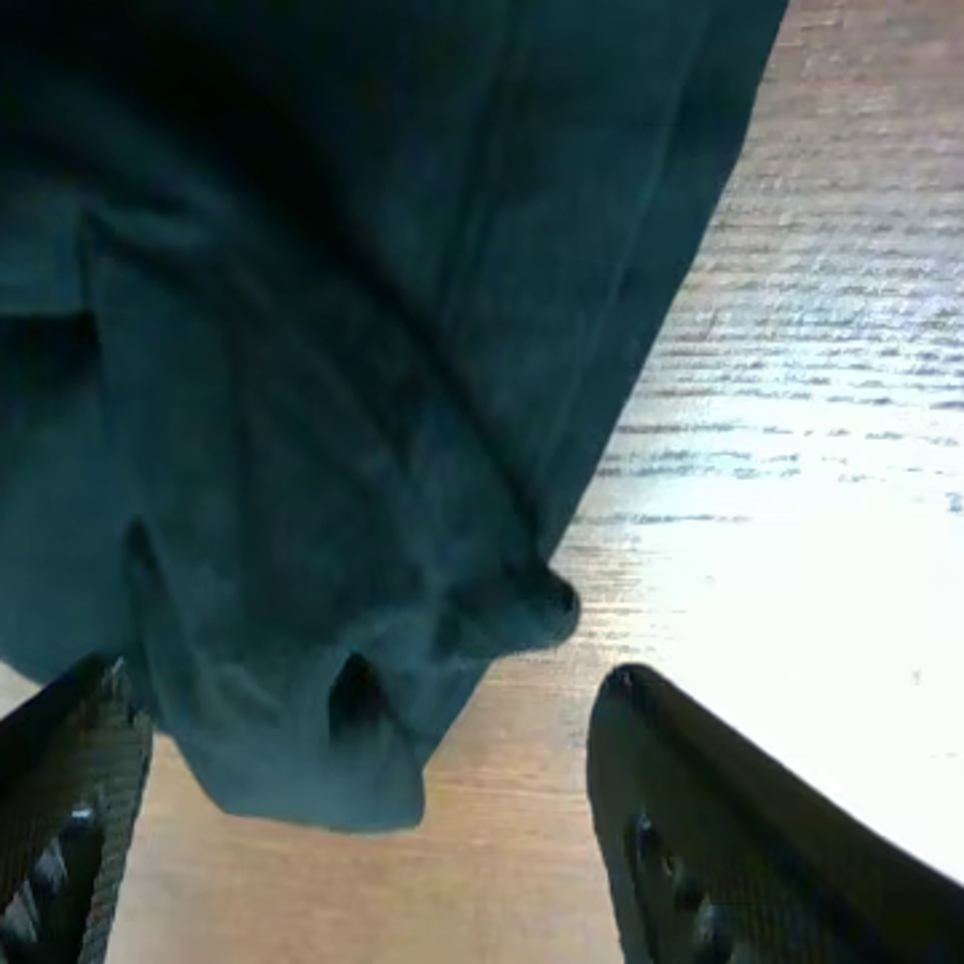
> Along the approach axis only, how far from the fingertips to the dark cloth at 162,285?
69 millimetres or so.
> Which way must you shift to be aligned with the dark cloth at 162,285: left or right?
Left, that's it.
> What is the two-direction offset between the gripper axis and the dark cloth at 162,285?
Move 33 millimetres left and 41 millimetres up.
